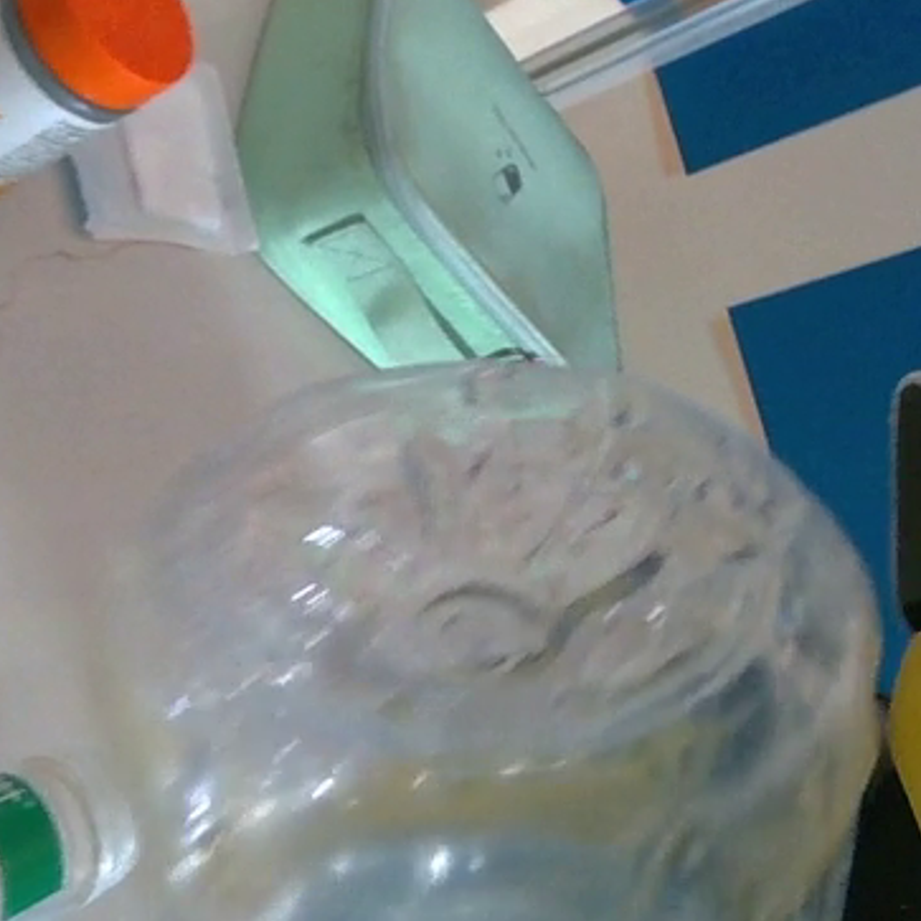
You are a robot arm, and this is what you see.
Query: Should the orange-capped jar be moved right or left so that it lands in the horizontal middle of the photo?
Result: right
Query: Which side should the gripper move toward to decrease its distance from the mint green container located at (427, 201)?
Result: right
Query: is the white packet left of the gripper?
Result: Yes.
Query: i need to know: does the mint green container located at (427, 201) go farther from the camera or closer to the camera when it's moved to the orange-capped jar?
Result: closer
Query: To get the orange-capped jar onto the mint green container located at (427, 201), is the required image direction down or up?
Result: down
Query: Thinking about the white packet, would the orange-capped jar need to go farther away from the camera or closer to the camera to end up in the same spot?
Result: farther
